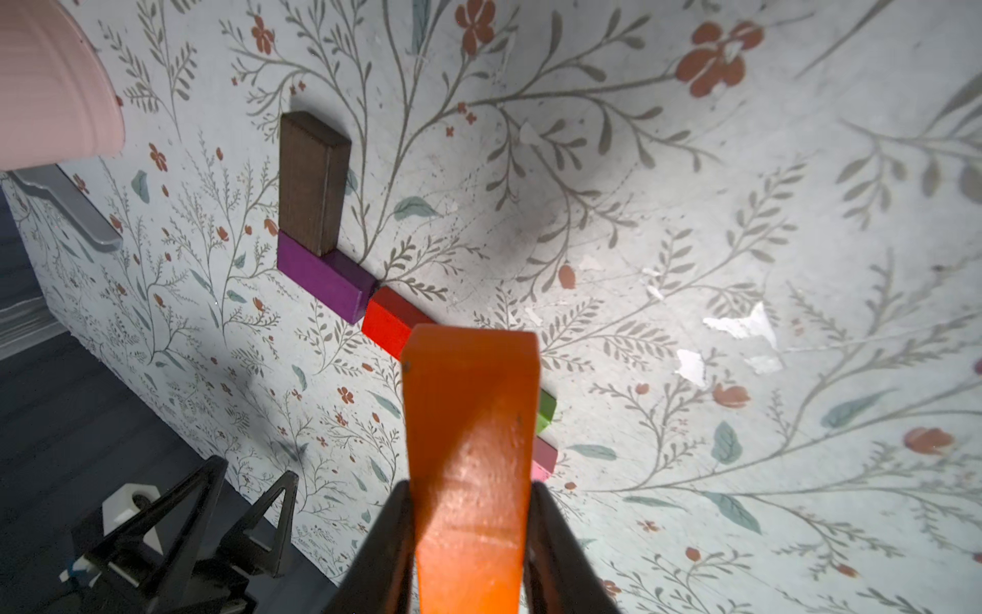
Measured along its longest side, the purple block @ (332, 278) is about 6.6 cm.
